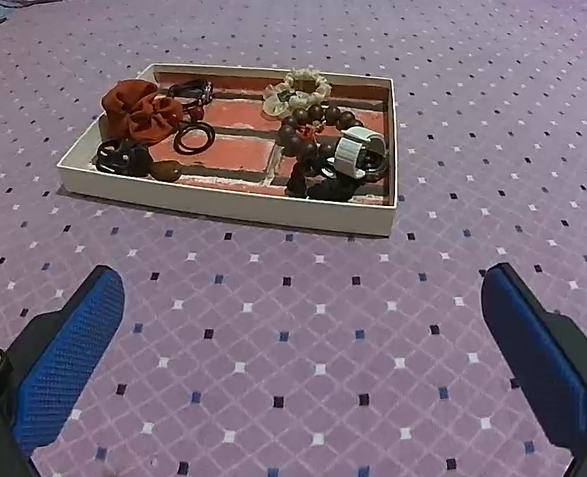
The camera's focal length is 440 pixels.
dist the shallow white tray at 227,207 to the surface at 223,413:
18.2 cm
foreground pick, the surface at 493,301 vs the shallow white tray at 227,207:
the surface at 493,301
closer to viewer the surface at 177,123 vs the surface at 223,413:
the surface at 223,413
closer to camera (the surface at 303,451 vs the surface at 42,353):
the surface at 42,353
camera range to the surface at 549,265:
33.4 cm
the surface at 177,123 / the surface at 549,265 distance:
41.8 cm
